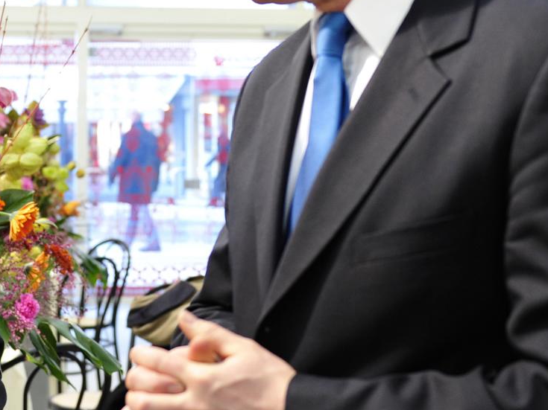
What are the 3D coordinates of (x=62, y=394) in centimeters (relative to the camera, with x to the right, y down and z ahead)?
(-99, 89, 503)

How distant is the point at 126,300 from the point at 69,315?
819 centimetres

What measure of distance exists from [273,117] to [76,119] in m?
10.5

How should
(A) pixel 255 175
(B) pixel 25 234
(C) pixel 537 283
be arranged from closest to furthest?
(C) pixel 537 283, (A) pixel 255 175, (B) pixel 25 234

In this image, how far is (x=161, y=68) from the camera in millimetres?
11485

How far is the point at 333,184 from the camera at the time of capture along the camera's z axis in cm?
100

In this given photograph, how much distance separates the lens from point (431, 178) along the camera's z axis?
0.96 m

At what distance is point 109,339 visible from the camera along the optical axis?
7.88 meters

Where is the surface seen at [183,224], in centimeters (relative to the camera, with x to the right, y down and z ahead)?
(-98, 21, 1157)

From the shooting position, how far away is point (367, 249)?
3.17 ft

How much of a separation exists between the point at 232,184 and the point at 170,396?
0.36m

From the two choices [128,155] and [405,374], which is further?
[128,155]

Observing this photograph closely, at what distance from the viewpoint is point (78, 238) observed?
13.6 ft

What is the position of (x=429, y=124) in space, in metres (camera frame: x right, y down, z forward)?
(0.14, -0.07, 0.98)

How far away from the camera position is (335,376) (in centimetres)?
98

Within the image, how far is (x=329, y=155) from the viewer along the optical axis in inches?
40.1

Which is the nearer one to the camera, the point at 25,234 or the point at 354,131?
the point at 354,131

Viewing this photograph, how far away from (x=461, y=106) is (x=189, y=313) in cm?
43

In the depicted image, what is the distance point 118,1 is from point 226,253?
1049cm

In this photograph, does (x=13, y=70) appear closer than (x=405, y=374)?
No

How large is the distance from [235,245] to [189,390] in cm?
27

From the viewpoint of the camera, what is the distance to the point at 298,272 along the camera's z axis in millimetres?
996

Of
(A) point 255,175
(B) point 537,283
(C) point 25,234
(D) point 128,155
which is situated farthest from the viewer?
(D) point 128,155
